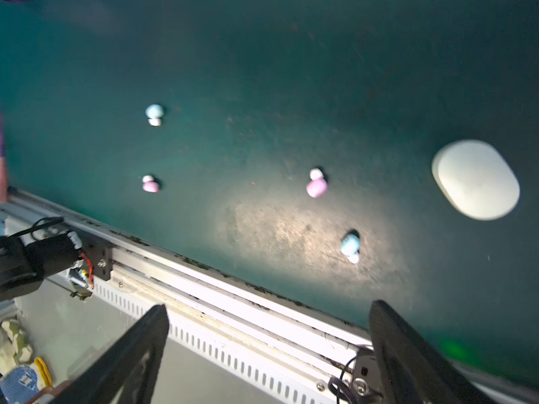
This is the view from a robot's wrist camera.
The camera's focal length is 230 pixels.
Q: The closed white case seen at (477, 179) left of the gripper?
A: Nope
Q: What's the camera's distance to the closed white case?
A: 0.17 m
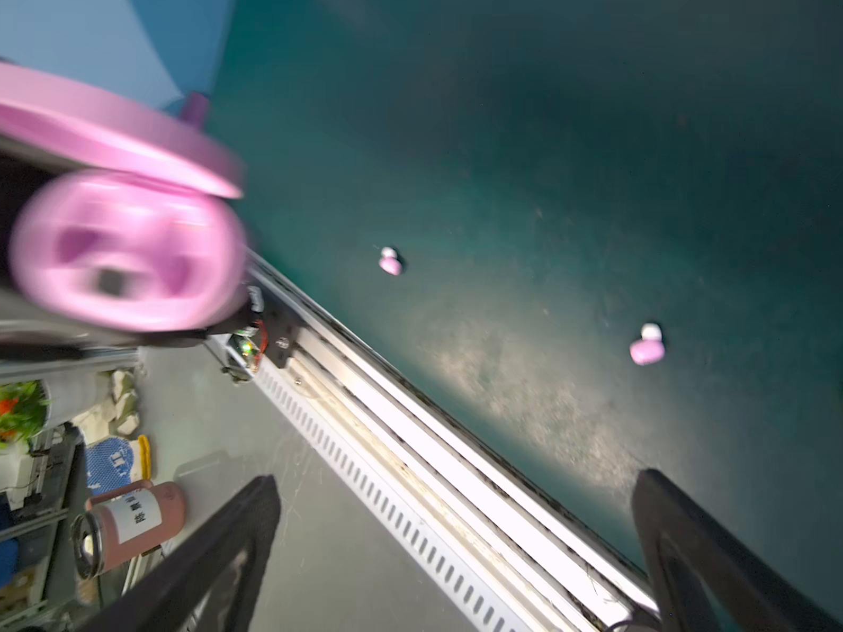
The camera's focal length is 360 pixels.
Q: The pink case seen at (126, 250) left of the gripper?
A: Yep
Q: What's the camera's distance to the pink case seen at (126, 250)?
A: 0.09 m
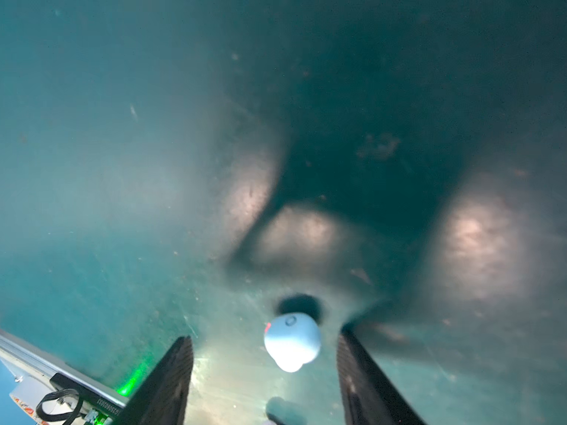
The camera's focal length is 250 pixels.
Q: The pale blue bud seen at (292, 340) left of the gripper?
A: Nope
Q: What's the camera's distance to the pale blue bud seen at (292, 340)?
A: 0.09 m
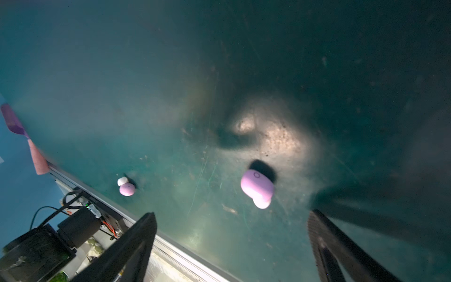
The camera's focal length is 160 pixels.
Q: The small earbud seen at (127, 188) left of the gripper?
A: Yep
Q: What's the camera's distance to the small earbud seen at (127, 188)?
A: 0.21 m
